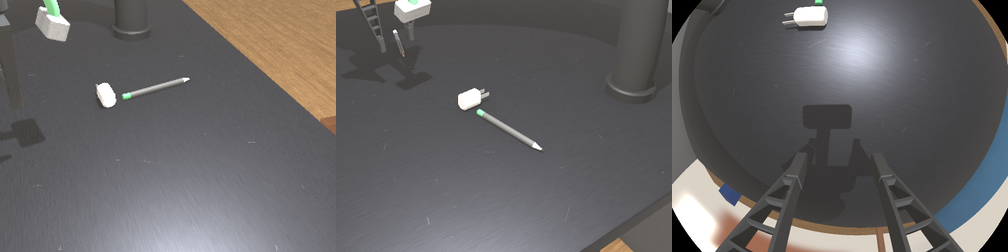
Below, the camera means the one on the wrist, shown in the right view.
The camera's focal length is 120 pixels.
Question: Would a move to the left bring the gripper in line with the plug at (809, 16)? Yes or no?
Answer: yes

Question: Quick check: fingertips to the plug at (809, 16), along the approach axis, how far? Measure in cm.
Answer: 5.0 cm

